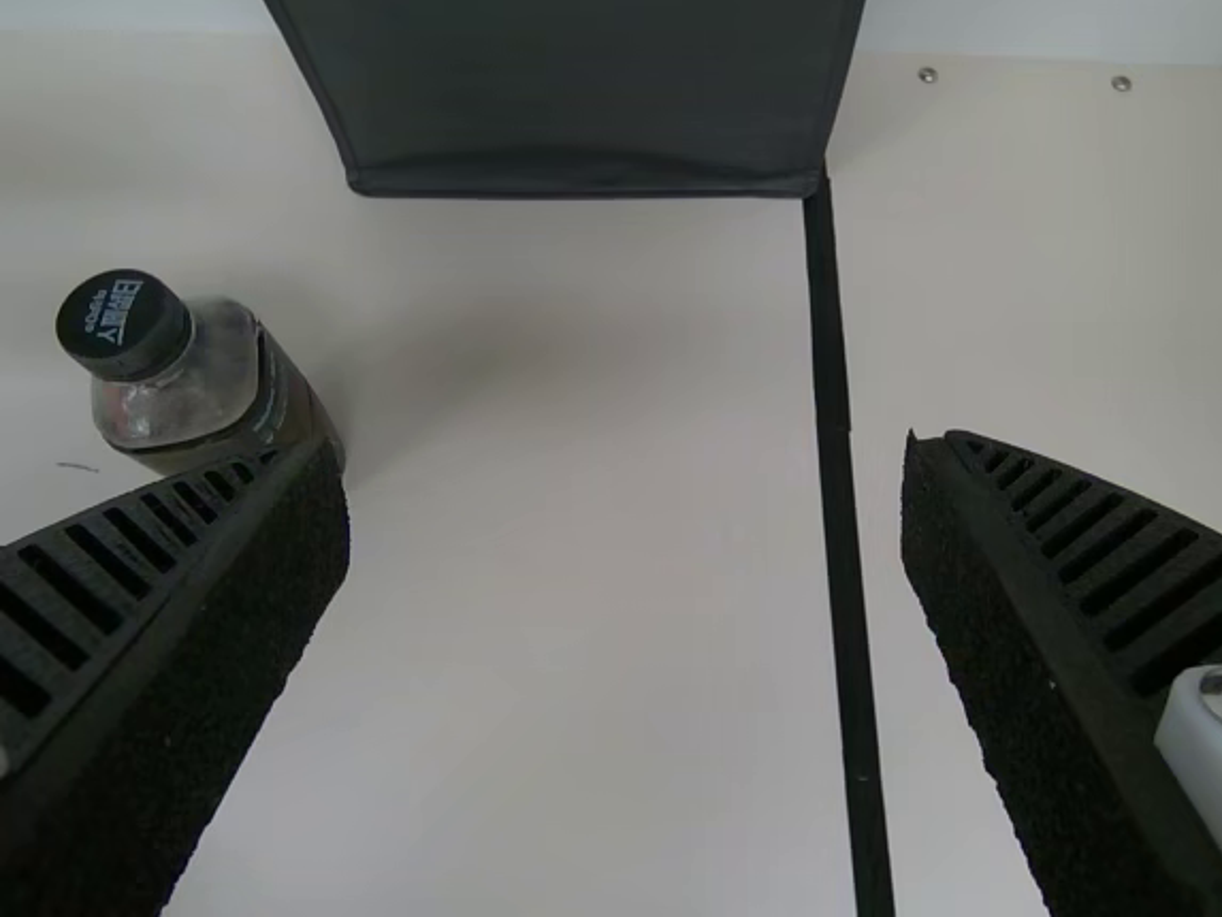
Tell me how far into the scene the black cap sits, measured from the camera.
0.299 m
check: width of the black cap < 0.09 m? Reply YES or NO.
YES
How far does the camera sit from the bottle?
0.327 m
